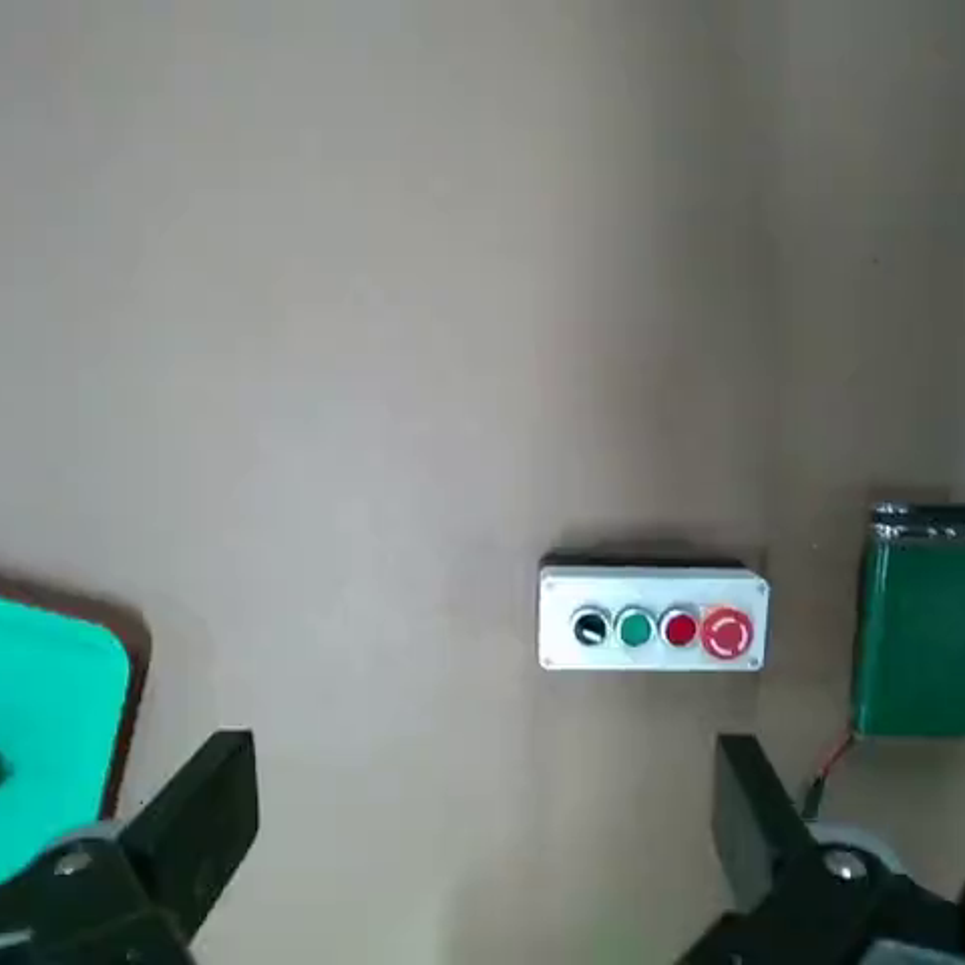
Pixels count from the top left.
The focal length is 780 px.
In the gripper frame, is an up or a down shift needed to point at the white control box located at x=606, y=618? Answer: down
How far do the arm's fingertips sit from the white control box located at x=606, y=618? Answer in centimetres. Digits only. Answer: 42
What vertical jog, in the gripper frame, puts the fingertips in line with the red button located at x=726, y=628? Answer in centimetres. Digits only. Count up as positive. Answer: -10
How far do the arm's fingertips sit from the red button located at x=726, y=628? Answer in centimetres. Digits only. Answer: 44
